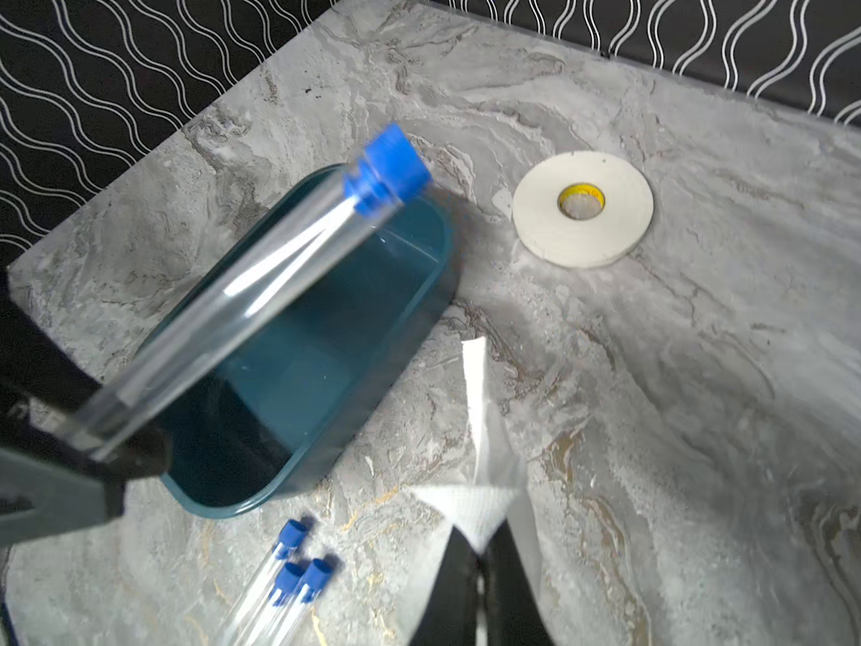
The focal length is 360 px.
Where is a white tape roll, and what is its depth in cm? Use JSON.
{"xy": [573, 243], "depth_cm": 31.1}
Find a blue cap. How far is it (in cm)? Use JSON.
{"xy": [390, 155], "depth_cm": 7.9}
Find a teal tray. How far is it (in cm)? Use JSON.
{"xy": [261, 427], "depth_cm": 29.2}
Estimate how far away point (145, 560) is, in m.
0.264
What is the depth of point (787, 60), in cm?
34.9
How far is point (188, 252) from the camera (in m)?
0.392
